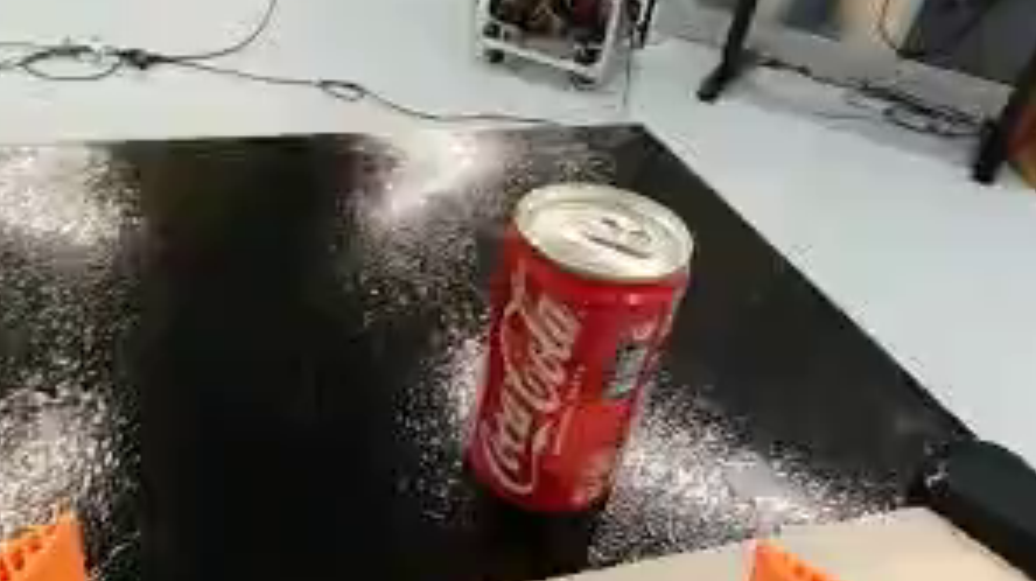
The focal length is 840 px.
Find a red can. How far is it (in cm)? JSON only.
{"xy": [579, 365], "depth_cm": 25.3}
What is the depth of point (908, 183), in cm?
254.2
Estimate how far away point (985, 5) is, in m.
2.816
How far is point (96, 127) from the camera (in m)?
2.240
